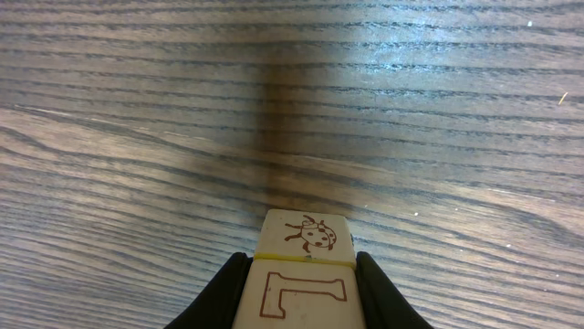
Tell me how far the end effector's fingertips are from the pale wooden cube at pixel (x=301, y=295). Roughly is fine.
2 centimetres
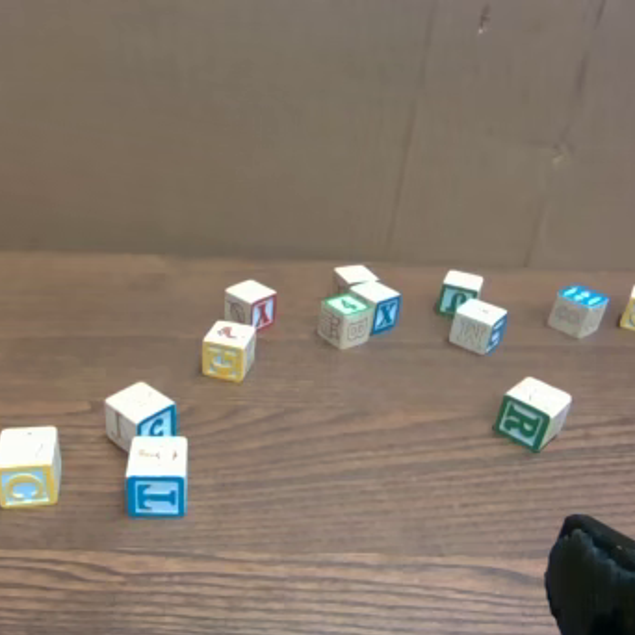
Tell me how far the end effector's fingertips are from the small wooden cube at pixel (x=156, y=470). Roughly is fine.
22 centimetres
